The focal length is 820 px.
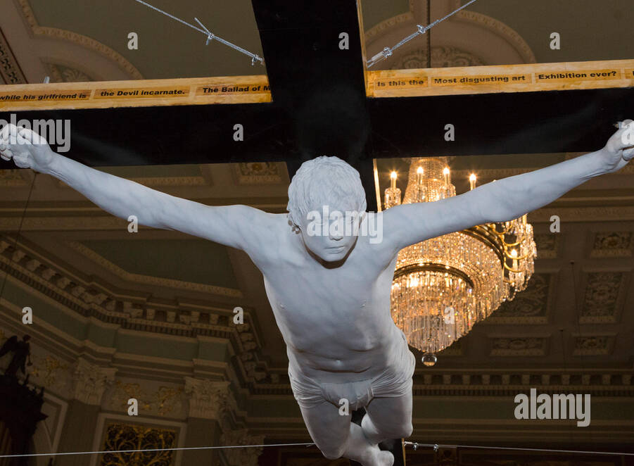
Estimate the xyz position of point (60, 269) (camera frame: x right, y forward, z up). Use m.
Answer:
(-2.66, 8.56, -0.38)

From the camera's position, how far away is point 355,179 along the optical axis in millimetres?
2067

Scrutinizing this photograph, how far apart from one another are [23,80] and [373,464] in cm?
549

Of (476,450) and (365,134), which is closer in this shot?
(365,134)

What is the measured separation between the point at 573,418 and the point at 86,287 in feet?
19.9

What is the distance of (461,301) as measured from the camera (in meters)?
5.83

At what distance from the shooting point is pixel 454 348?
985 cm

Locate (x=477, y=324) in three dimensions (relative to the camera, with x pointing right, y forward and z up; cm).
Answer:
(186, 939, -106)

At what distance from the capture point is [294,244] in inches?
82.8

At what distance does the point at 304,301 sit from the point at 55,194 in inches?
253

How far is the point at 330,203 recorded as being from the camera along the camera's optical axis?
6.51 feet

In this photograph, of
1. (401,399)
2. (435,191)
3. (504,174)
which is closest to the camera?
(401,399)

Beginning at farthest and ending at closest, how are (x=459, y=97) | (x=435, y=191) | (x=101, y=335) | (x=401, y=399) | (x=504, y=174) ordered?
(x=101, y=335) → (x=504, y=174) → (x=435, y=191) → (x=401, y=399) → (x=459, y=97)

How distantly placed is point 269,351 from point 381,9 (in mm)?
5079

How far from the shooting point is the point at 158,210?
7.04 feet

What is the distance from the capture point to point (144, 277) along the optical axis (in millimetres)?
9130

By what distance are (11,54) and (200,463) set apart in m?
4.30

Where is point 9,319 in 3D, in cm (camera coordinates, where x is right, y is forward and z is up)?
(-300, 807, -84)

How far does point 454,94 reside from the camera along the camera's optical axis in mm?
1973

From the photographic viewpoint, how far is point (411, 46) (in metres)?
6.53

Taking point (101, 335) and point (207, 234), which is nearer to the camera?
point (207, 234)

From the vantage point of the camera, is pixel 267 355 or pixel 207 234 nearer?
pixel 207 234

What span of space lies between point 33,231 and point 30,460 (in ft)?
7.25
